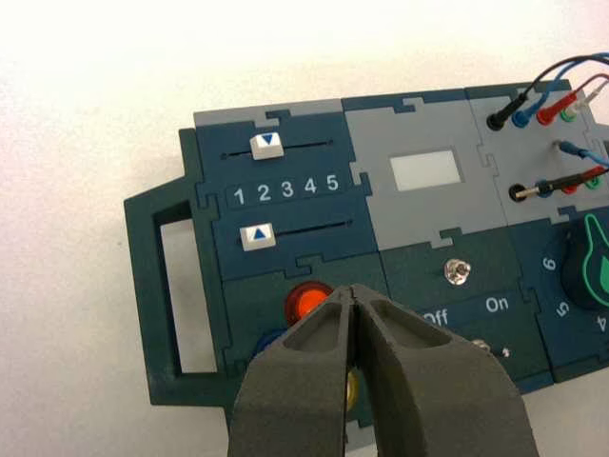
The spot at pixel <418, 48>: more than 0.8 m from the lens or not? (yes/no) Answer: no
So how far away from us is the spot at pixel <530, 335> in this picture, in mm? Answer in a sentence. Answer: The z-distance from the camera to the spot at pixel <530, 335> is 267 mm.
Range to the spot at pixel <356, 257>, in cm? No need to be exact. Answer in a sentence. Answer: In camera coordinates, the spot at pixel <356, 257> has a depth of 26 cm.
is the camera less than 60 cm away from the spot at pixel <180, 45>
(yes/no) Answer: yes
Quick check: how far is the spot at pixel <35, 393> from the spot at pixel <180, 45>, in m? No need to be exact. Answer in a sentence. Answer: A string stretched from the spot at pixel <35, 393> to the spot at pixel <180, 45> would measure 0.30 m.
